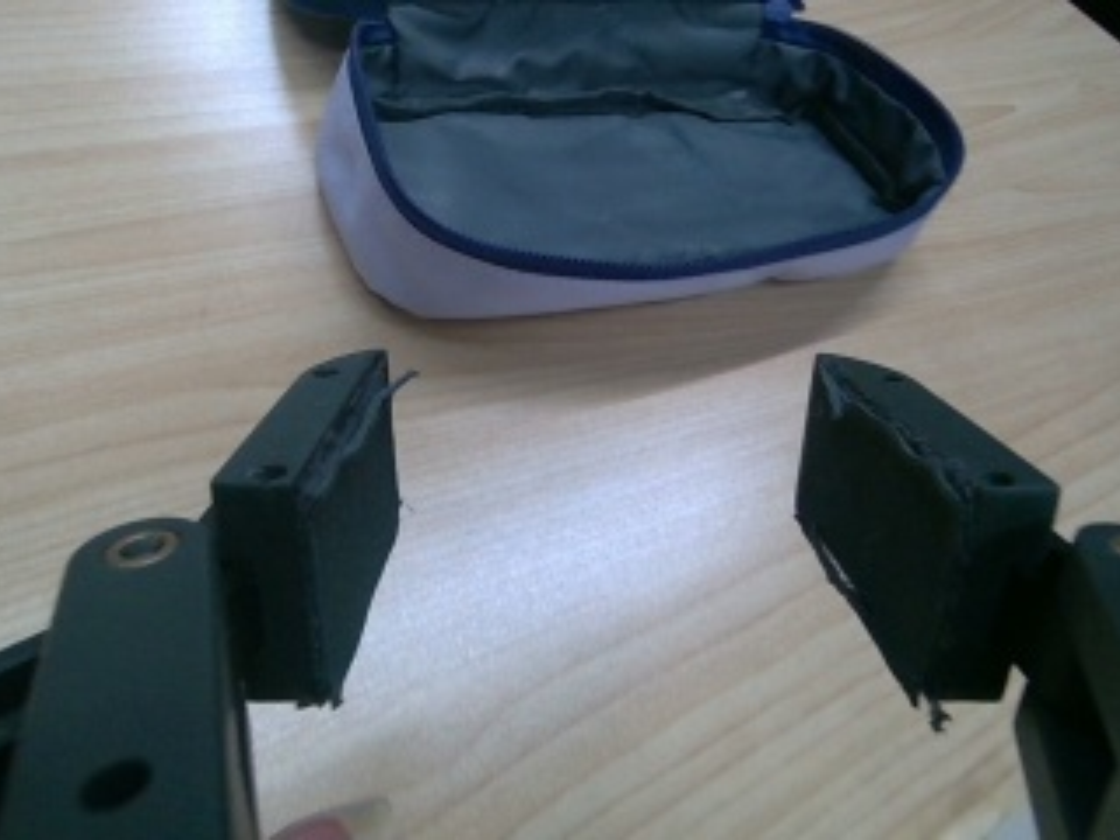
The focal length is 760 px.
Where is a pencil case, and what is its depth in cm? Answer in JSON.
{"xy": [635, 159], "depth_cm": 28.3}
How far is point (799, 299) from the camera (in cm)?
27.5
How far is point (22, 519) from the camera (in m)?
0.174
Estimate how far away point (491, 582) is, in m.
0.192
